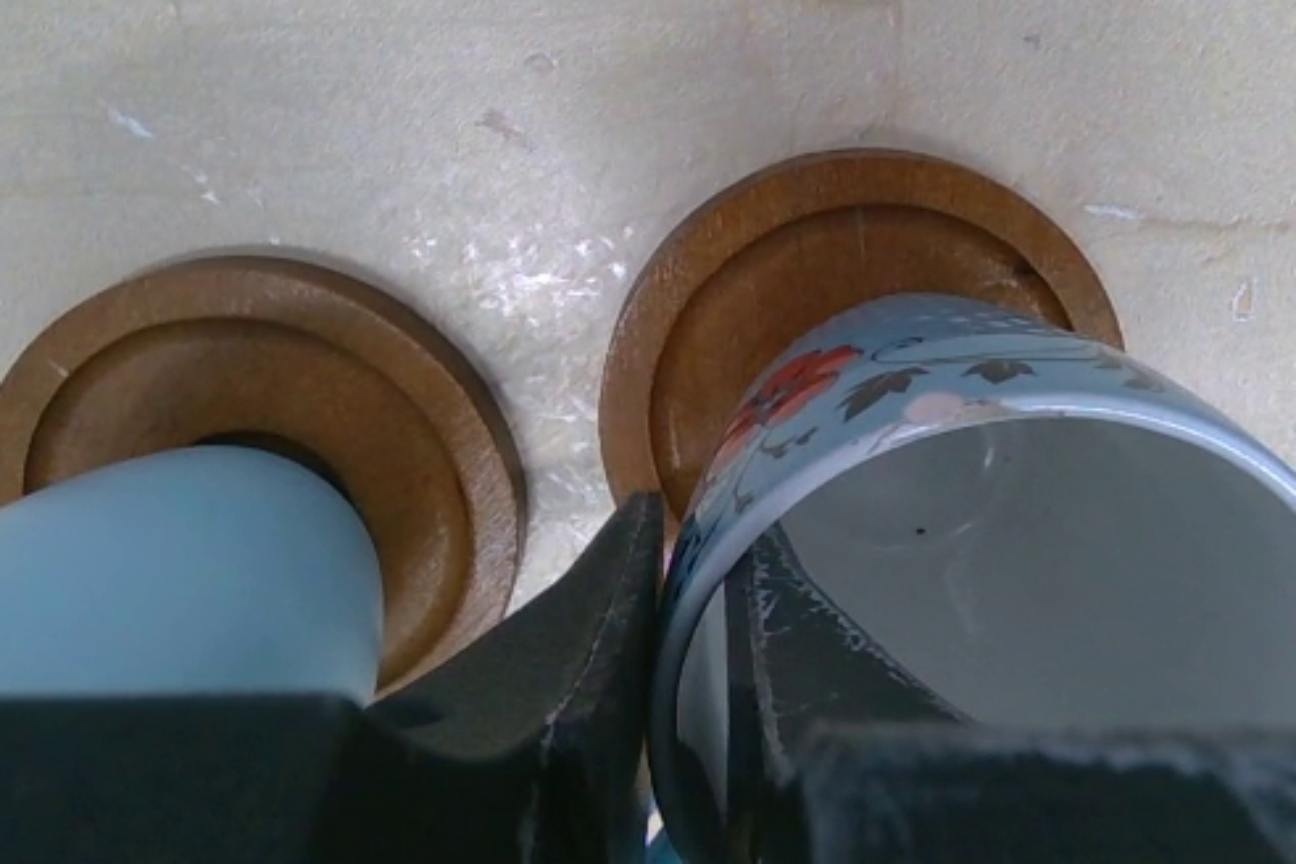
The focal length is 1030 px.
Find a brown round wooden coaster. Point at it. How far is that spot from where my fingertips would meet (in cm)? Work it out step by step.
Where the fingertips would meet: pixel (699, 513), depth ≈ 14.8 cm
Brown round wooden coaster: pixel (283, 356), depth ≈ 20.4 cm
Forward = object depth - fingertip depth = 20.4 - 14.8 = 5.6 cm
Right of the fingertips ≈ -8.6 cm
Down from the fingertips ≈ -2.2 cm
Straight-line distance = sqrt(forward^2 + right^2 + down^2) = sqrt(5.6^2 + (-8.6)^2 + (-2.2)^2) = 10.5 cm
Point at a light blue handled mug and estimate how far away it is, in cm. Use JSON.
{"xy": [1068, 543], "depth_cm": 18.0}
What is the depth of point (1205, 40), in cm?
20.3
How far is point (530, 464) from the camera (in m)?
0.222
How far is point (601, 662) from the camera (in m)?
0.084
